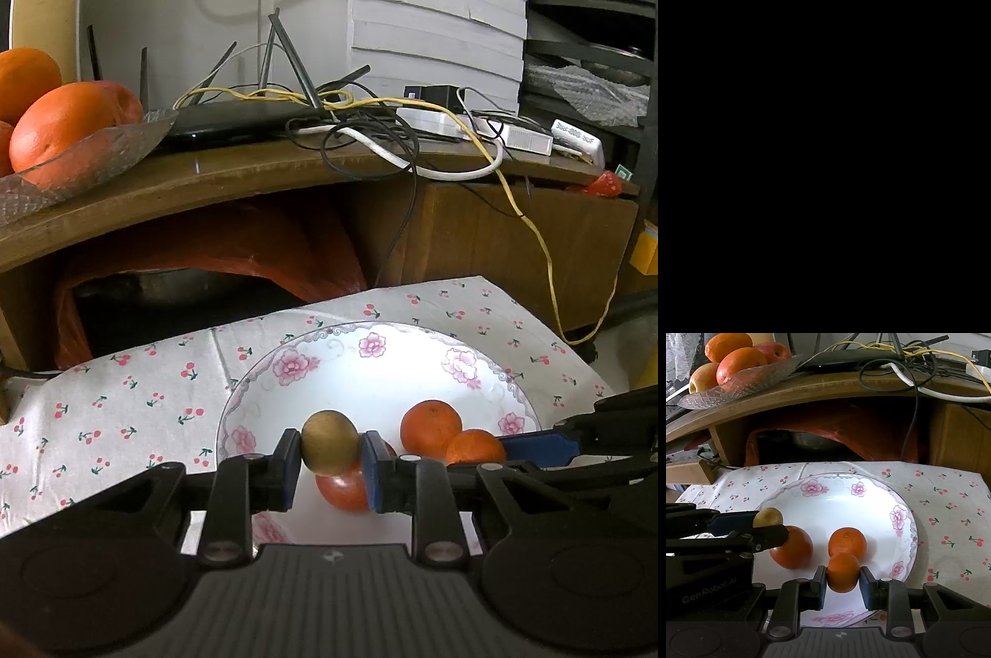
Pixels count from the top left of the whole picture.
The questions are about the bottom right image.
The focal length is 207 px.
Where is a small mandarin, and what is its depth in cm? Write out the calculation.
Pixel: (843, 572)
Edge pixels: (839, 592), (846, 552)
Apparent size = √((846 − 839)² + (592 − 552)²) = 41 px
Real size ≈ 2.8 cm
Depth = focal length × real size / apparent size = 207 × 2.8 / 41 = 14.1 cm
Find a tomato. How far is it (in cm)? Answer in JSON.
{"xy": [793, 547], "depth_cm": 17.8}
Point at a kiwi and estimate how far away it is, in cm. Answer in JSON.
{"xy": [767, 517], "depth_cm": 16.3}
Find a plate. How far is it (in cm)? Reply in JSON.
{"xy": [869, 503], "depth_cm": 22.8}
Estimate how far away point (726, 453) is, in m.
0.353
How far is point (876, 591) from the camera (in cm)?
9.7
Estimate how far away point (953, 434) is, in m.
0.252
